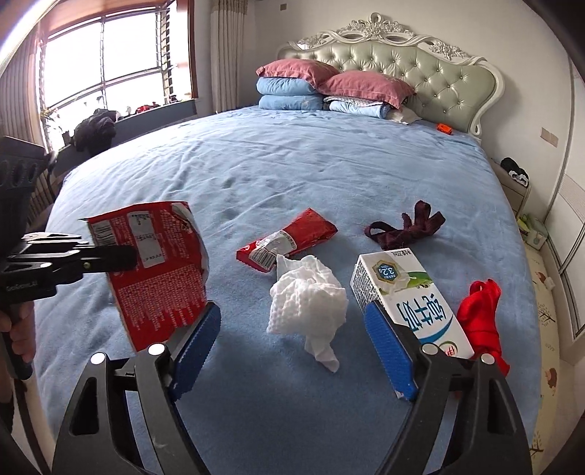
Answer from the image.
The camera is separated from the spot at (103, 190) by 44.0 cm.
Looking at the spot at (167, 312) and the spot at (403, 102), the one further back is the spot at (403, 102).
The actual distance between the spot at (103, 190) and the spot at (347, 235) is close to 62.2 cm.
Going straight from the spot at (403, 102) to the spot at (167, 312) covers 184.8 cm.
Of the spot at (347, 235) and the spot at (140, 343), the one nearer the lens is the spot at (140, 343).
Between the spot at (421, 361) and the spot at (162, 323), the one more in the foreground is the spot at (421, 361).
